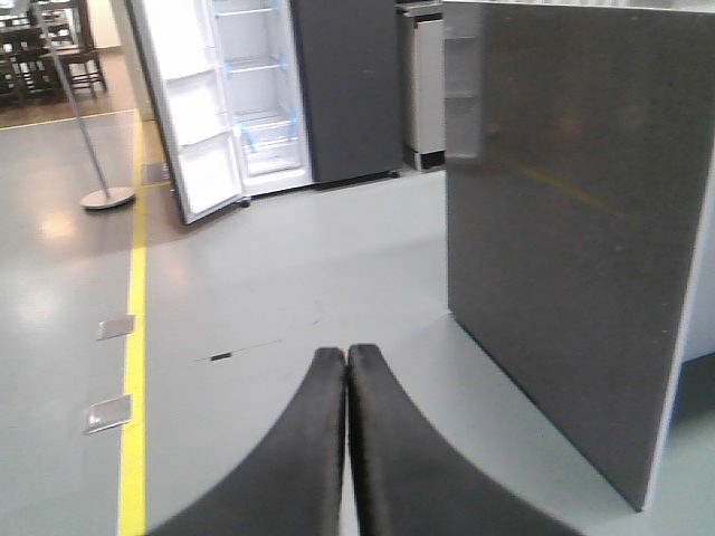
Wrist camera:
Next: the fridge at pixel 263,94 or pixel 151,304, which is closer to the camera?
Pixel 151,304.
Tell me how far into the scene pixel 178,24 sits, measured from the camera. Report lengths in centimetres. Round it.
About 221 cm.
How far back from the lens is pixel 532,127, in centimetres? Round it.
About 113 cm.
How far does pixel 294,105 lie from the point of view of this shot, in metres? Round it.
About 2.71 m.
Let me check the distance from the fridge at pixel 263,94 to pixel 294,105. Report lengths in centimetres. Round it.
About 42 cm.
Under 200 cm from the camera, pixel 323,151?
No.
